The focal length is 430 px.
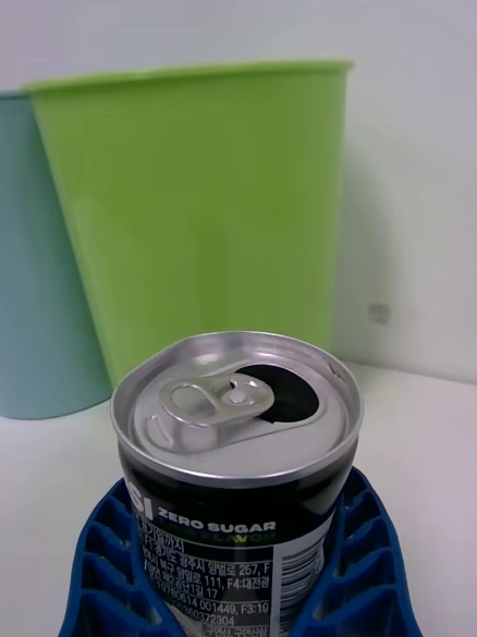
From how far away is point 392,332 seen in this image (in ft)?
1.131

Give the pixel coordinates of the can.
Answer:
(239,460)

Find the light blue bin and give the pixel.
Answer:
[27,254]

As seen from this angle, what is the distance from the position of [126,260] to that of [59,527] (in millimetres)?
162

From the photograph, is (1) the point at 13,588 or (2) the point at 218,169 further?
(1) the point at 13,588

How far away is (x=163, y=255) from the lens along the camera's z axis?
192mm

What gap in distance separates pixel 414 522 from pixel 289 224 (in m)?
0.174

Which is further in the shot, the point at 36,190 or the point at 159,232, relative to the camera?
the point at 36,190

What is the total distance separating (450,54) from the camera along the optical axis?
0.836ft

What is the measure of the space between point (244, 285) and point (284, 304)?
1.02 inches

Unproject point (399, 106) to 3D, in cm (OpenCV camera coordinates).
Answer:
(10.3, -13.6, 27.6)

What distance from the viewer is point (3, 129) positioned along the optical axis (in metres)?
0.242

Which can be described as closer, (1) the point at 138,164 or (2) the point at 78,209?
(1) the point at 138,164

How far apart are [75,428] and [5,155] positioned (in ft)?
0.627

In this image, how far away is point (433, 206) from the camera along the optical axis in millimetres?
293

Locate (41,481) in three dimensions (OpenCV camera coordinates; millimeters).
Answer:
(-128, 107, 273)

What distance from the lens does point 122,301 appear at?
0.213 metres

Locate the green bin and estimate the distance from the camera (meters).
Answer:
(196, 220), 0.184 meters

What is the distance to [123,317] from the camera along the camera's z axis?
219 mm

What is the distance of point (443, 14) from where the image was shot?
248mm
